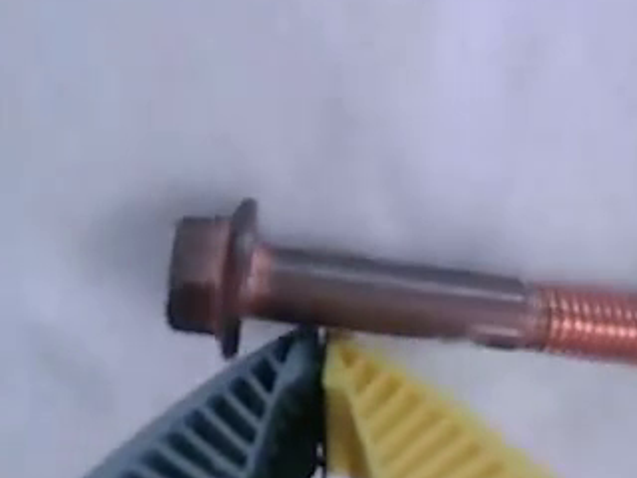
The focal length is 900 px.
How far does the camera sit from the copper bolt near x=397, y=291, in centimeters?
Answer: 12.3 centimeters.
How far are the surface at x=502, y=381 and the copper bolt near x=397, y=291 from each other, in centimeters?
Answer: 2.3 centimeters.
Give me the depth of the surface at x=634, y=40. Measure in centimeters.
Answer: 11.3 centimeters.
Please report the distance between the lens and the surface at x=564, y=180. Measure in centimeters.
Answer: 12.0 centimeters.
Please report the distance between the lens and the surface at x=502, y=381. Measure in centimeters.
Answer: 13.1 centimeters.
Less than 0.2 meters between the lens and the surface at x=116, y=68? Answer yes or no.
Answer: Yes.
